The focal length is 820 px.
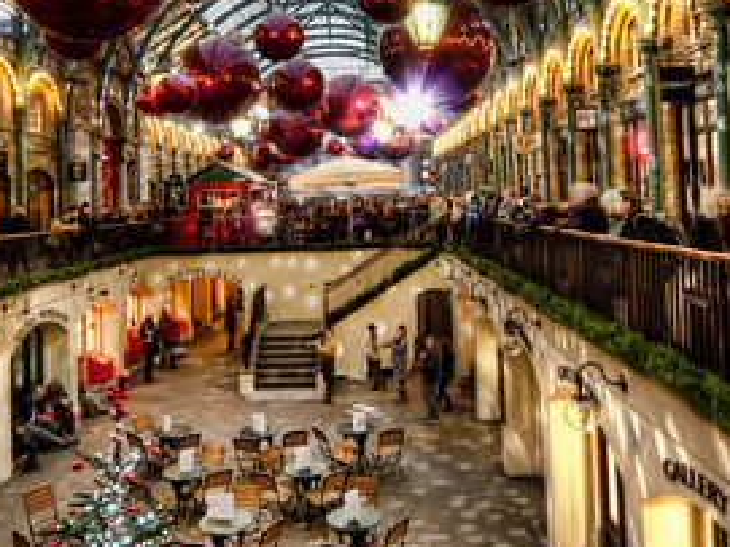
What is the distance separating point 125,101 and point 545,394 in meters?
24.0

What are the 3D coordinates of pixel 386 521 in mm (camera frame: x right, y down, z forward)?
(197, 3641, 13532)

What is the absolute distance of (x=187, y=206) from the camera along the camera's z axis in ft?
82.8

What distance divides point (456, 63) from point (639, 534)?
4780mm

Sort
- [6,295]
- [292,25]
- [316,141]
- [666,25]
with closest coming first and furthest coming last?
[292,25] < [6,295] < [666,25] < [316,141]

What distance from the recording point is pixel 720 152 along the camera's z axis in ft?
47.0

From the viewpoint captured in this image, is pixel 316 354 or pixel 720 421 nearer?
pixel 720 421

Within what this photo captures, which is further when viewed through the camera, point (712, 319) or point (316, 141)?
point (316, 141)

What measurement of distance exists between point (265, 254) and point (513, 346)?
39.2 ft

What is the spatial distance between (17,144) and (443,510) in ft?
46.8

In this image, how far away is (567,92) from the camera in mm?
22214

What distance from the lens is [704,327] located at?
5953 mm

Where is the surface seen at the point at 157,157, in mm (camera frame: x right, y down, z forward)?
(-9552, -5338, 36489)

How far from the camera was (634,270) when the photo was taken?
7.26 metres

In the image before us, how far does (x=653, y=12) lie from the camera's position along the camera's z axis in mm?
16689

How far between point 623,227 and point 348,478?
6.76m

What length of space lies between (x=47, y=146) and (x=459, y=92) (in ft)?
57.7

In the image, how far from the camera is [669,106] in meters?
16.7

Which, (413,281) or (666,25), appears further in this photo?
(413,281)

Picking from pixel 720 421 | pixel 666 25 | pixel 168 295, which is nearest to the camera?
pixel 720 421

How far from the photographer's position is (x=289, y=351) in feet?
73.6

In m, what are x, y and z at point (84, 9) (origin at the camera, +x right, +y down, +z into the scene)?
(-1.62, -1.53, 4.43)

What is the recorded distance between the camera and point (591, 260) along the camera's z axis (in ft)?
28.2
